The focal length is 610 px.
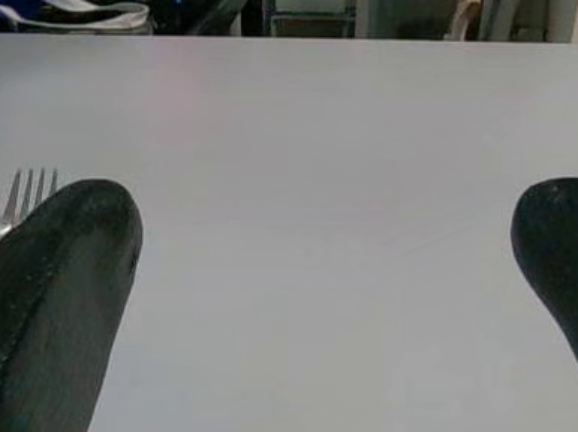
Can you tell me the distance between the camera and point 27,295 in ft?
0.22

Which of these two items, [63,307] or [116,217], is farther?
[116,217]

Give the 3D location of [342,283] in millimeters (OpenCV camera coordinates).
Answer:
(21, 27, 246)

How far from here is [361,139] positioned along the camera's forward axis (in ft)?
1.25

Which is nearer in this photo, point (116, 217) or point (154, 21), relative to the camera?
point (116, 217)

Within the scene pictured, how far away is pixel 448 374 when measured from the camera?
0.663 ft

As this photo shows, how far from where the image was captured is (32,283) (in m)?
0.07

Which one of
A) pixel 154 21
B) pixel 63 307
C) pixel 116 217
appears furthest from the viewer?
pixel 154 21

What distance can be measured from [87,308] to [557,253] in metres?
0.07

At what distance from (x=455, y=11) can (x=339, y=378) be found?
0.76 meters

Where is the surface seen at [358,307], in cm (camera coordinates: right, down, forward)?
(2.7, 3.5, 23.2)

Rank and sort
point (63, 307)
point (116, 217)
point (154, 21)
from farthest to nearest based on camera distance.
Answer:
point (154, 21)
point (116, 217)
point (63, 307)

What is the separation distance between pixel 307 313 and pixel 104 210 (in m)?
0.15

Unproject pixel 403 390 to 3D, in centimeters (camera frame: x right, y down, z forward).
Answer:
(3.7, 5.6, 19.7)

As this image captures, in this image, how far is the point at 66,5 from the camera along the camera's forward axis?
74.5 centimetres

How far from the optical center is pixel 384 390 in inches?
7.77

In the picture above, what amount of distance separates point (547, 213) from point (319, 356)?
0.418 feet

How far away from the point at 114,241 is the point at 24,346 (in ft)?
0.10

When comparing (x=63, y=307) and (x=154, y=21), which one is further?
(x=154, y=21)

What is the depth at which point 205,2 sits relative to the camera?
33.83 inches

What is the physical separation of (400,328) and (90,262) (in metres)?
0.16

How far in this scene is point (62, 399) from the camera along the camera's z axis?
0.07m

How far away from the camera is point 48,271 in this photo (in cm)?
7.2
